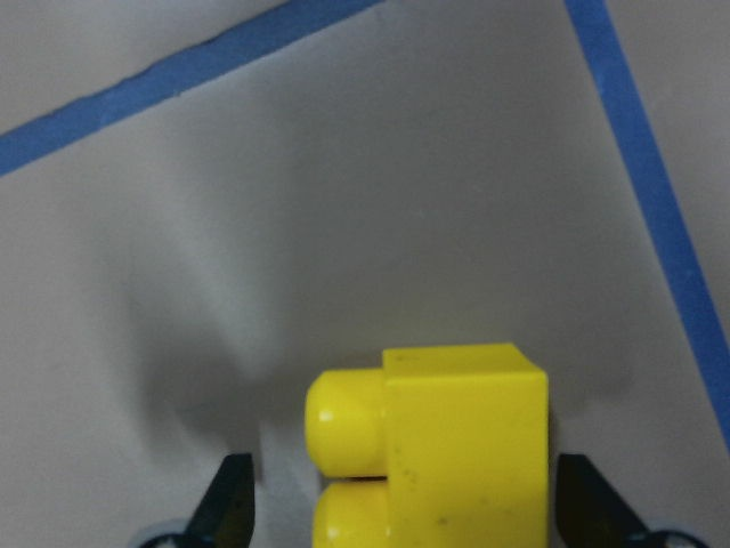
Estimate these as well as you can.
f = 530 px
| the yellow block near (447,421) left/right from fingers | 0.7 cm right |
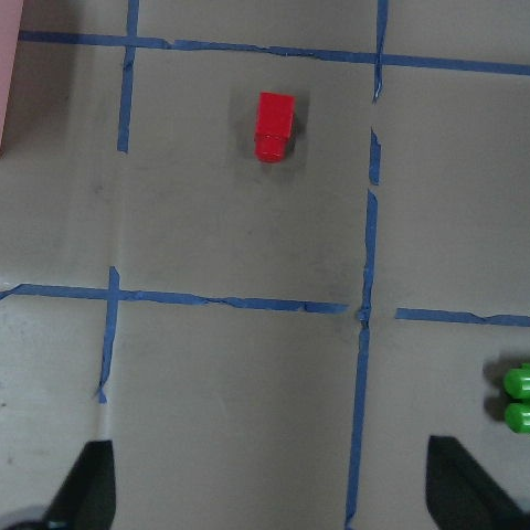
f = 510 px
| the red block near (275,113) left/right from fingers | 2.7 cm right |
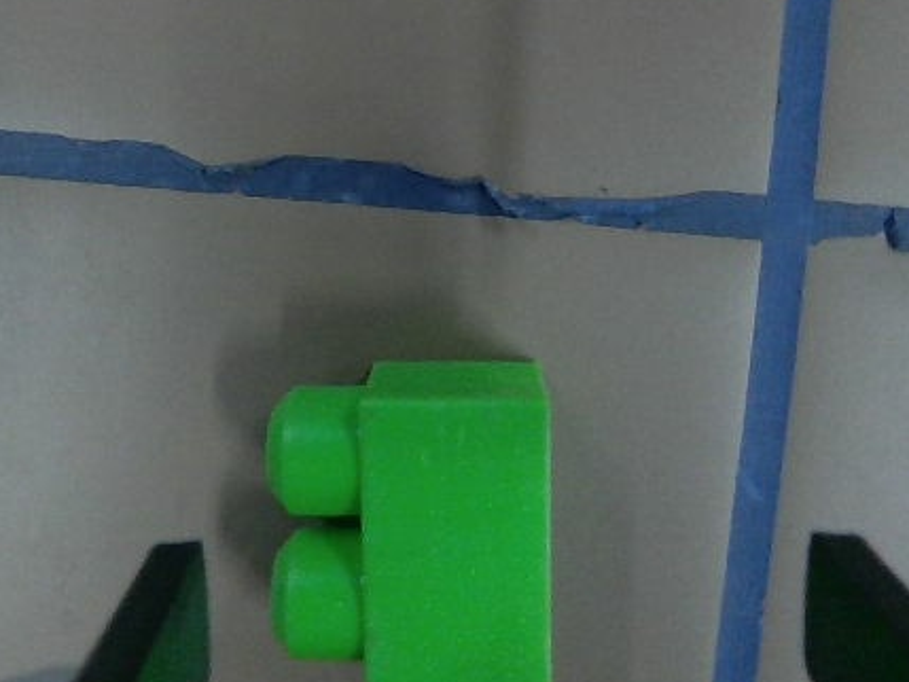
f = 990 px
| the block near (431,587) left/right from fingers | 1.1 cm left |
